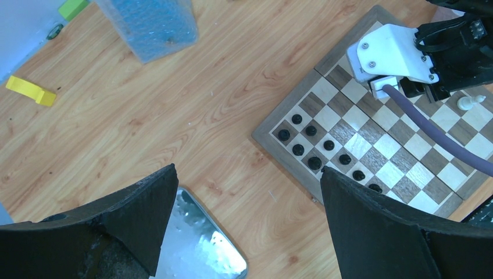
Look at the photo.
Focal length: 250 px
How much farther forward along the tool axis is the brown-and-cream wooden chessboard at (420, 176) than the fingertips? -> Approximately 4.3 in.
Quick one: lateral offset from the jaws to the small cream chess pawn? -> Right 12.2 in.
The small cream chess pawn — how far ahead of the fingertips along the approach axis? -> Approximately 7.5 in.
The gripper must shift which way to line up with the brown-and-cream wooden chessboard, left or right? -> Right.
